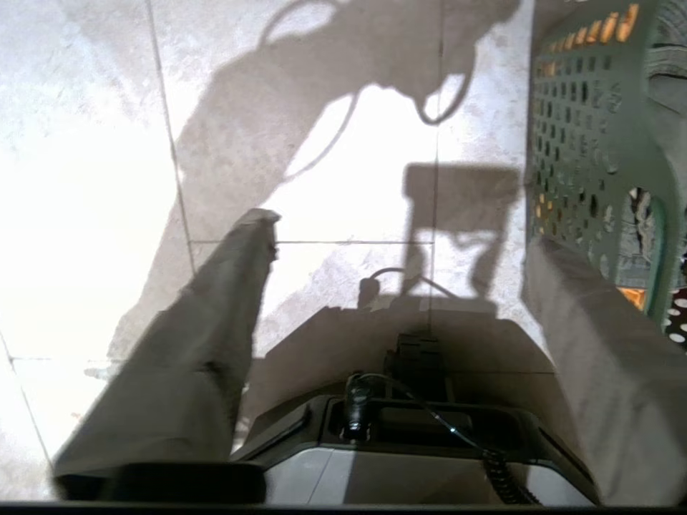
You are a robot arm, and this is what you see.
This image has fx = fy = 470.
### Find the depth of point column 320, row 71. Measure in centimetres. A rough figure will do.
Estimated at 54 centimetres.

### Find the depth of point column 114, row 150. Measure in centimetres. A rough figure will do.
Estimated at 58 centimetres.

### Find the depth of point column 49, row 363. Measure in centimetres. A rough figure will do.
Estimated at 73 centimetres.

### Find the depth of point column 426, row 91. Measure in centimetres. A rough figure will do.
Estimated at 55 centimetres.

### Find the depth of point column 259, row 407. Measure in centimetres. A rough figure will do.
Estimated at 72 centimetres.

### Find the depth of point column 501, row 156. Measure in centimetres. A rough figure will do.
Estimated at 57 centimetres.

